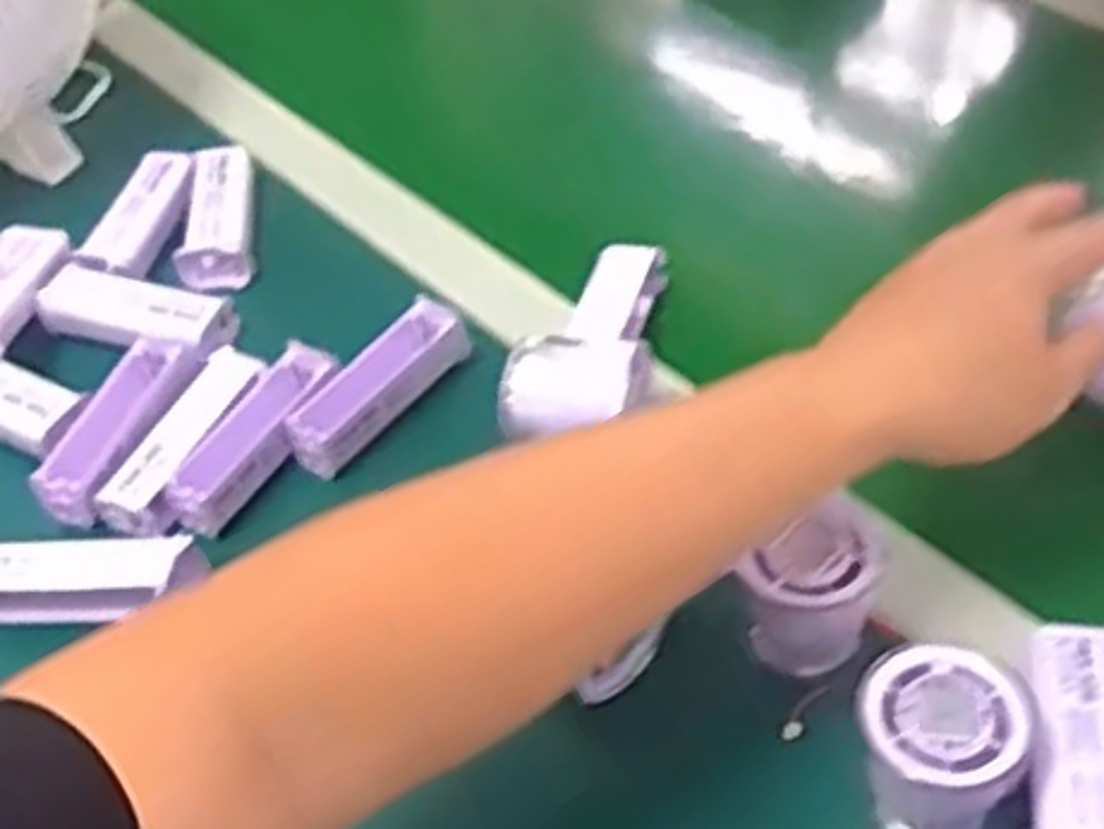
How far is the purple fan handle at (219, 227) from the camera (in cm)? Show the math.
Opposite edges: (213, 147), (214, 291)
Physical size: about 8.3 cm
Size in pixels = sqrt((214 - 213)^2 + (291 - 147)^2) = 144 px
Focal length: about 1360 px
Depth = focal length * physical size / size in pixels = 1360 * 8.3 / 144 = 78.4 cm
